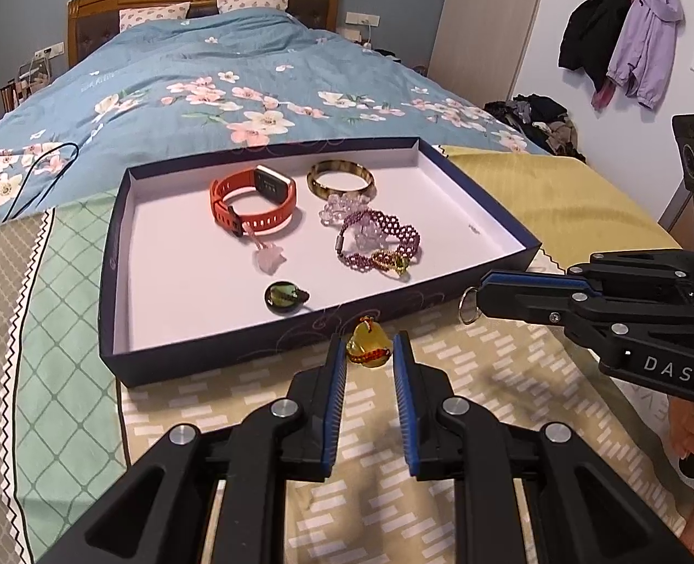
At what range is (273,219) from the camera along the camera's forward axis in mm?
237

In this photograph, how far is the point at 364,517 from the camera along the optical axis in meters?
0.126

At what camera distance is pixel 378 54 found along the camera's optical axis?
125.5cm

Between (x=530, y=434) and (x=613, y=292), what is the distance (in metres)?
0.109

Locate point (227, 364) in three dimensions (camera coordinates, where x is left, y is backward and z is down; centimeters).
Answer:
(6.4, -16.8, 4.4)

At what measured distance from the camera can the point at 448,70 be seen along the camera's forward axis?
2090mm

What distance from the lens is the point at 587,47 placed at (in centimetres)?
97.1

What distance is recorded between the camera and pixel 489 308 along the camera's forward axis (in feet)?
0.496

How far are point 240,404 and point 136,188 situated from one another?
0.212 meters

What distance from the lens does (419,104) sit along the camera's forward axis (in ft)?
2.754

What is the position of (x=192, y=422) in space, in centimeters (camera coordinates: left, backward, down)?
(7.7, -14.5, 7.1)

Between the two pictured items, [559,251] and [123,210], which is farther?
[559,251]

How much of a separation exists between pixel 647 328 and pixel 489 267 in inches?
5.23

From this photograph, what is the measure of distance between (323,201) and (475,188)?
139 millimetres

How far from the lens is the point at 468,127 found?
0.746 meters

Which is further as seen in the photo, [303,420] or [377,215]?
[377,215]

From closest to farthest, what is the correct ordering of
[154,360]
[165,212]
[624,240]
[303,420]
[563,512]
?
1. [563,512]
2. [303,420]
3. [154,360]
4. [165,212]
5. [624,240]

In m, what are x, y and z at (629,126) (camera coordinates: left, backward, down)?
(-1.324, -1.037, -0.708)

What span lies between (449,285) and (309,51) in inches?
56.30

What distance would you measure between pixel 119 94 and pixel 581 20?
1.905m

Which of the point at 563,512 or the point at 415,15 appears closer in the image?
the point at 563,512

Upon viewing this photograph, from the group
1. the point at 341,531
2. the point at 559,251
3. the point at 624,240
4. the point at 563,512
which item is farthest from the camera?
the point at 624,240

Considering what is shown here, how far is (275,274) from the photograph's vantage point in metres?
0.219
